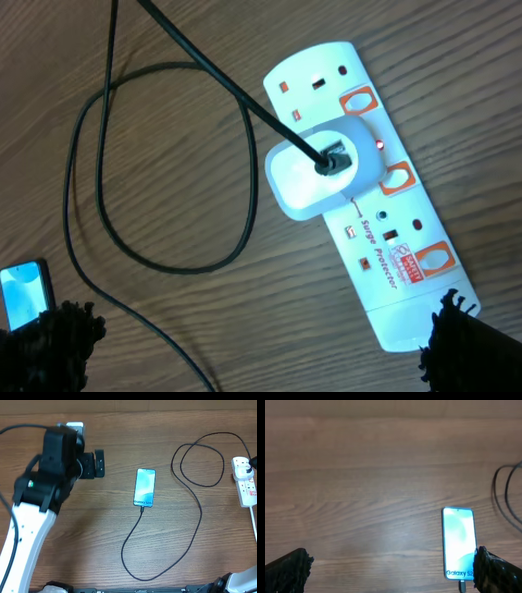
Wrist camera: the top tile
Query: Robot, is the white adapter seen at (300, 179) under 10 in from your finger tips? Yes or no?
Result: yes
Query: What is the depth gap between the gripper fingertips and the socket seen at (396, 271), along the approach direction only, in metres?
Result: 0.109
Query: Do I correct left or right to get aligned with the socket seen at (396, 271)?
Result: right
